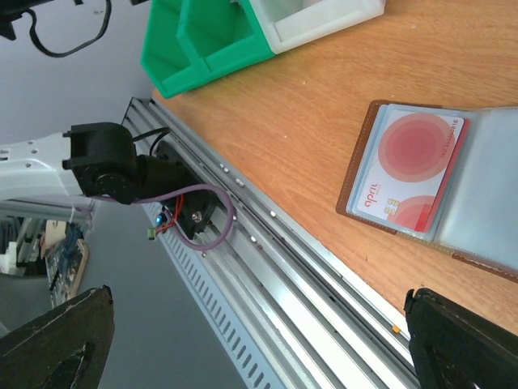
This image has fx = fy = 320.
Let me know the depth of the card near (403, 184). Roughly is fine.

Close to 24 centimetres.

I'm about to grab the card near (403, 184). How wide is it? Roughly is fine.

Maybe 6 centimetres.

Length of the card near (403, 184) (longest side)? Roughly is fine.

Approximately 9 centimetres.

